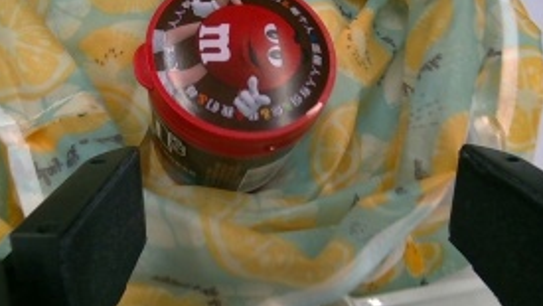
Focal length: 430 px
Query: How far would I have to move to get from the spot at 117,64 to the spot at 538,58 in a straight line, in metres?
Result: 0.200 m.
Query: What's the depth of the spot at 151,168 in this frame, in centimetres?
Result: 17.5 cm.
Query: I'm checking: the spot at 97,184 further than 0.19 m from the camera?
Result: No.
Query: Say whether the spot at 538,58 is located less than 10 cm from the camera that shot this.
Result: No.
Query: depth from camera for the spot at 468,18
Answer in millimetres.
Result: 180 mm.
